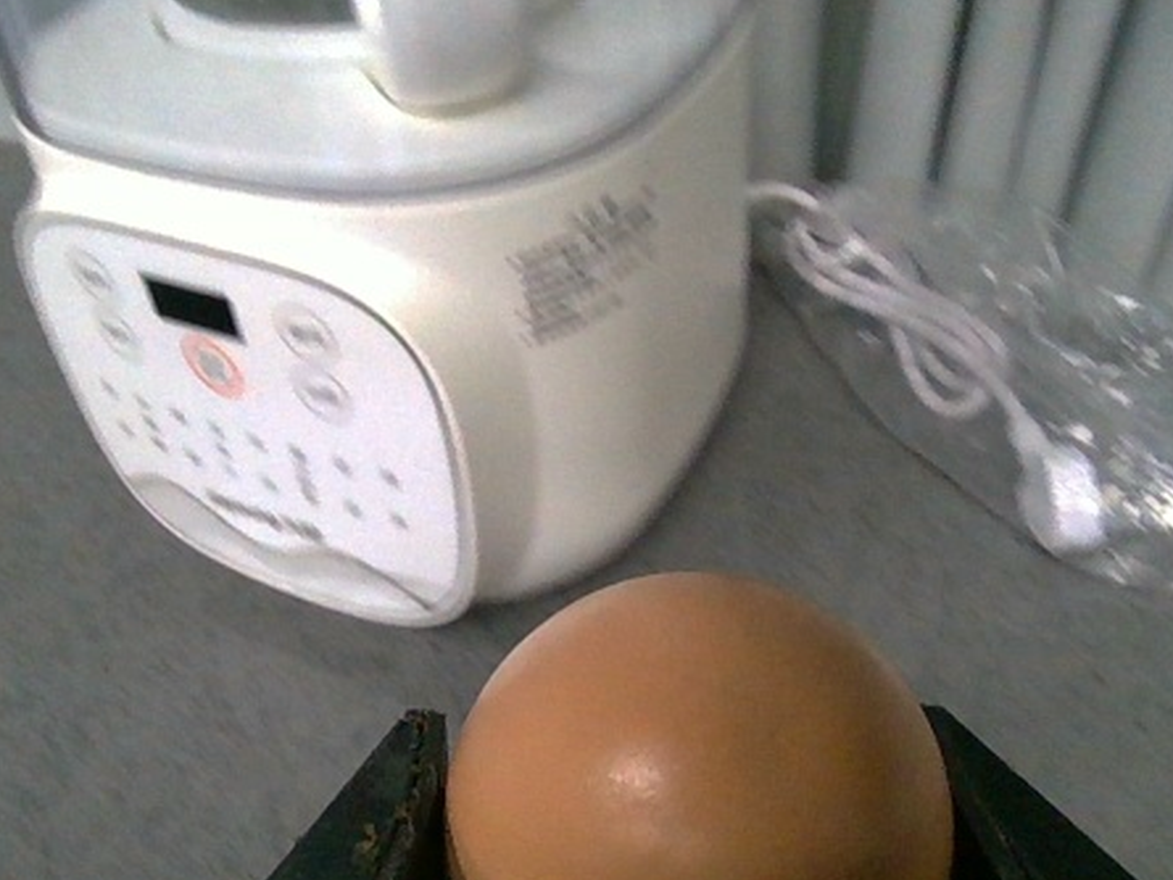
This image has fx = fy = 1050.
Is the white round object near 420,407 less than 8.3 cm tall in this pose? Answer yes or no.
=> No.
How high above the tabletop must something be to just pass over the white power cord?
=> 3.8 cm.
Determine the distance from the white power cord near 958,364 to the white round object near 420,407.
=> 24.9 cm.
